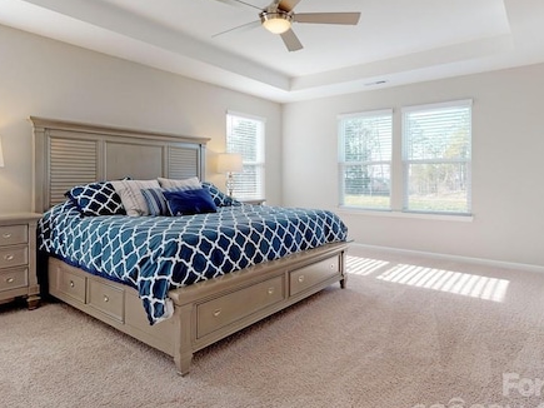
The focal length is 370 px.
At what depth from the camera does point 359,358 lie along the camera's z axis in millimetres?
2462

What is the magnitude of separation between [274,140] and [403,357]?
4610 millimetres

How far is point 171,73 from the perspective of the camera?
15.2ft

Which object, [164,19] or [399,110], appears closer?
[164,19]

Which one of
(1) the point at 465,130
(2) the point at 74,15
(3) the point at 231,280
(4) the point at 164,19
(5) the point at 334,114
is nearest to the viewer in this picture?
(3) the point at 231,280

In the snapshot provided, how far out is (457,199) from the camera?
5.31 metres

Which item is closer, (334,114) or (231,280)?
(231,280)

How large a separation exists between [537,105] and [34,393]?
18.4 ft

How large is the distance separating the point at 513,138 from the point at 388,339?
3.46 m

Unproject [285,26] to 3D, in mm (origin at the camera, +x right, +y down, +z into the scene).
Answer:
(96, -1342, 2751)

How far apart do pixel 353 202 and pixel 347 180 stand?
357mm

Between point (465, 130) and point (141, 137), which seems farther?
point (465, 130)

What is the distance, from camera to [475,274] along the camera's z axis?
4607 millimetres

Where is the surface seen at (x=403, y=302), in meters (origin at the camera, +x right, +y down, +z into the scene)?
(1.15, 0.87, 3.55)

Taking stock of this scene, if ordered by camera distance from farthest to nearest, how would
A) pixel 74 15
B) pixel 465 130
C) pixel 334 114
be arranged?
pixel 334 114
pixel 465 130
pixel 74 15

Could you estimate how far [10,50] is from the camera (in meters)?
3.12

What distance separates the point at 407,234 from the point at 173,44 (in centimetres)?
411

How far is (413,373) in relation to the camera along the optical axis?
2314 millimetres

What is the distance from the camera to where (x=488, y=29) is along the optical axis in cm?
413

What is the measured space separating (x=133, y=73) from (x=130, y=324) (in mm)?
3027

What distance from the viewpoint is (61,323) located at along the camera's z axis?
2.77 meters

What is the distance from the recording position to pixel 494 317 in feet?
10.7

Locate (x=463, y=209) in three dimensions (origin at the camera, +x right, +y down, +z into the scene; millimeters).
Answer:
(2513, 53, 5283)
